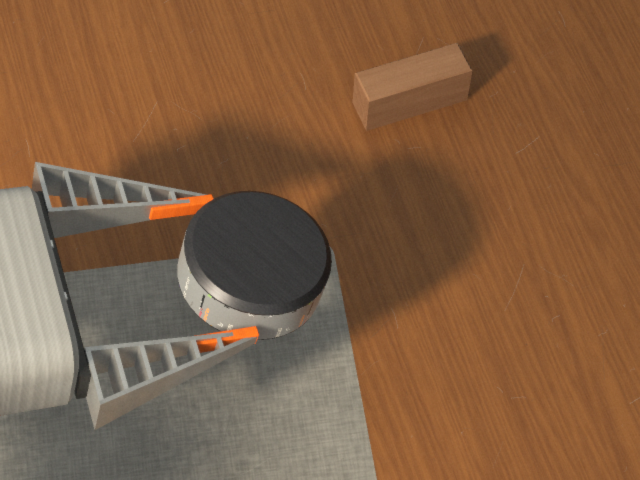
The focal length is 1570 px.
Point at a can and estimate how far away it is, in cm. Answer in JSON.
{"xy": [254, 263], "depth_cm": 87.8}
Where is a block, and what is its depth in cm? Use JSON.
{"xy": [411, 86], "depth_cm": 105.3}
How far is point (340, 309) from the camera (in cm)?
100.5
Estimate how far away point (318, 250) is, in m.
0.893
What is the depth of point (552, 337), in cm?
99.9
